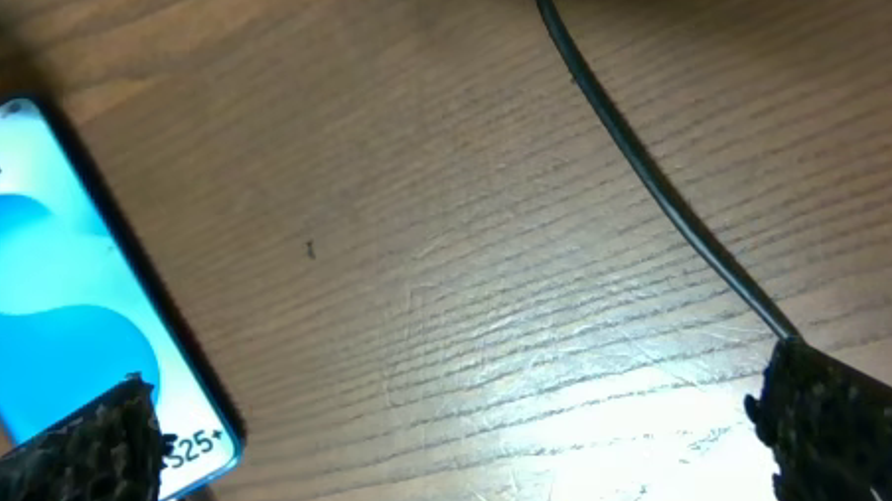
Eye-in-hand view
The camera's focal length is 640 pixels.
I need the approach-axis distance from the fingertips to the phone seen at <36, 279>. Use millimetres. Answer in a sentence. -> Along the tool axis, the phone seen at <36, 279> sits beyond the tool tip by 130 mm.
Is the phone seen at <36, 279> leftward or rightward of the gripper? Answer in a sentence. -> To line up with the phone seen at <36, 279>, the gripper must shift left.
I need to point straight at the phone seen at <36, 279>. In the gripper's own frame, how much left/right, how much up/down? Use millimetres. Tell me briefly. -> Shift 150 mm to the left and 59 mm down.
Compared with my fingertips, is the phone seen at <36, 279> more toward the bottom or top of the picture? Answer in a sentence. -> The phone seen at <36, 279> is closer to the top edge than the fingertips.
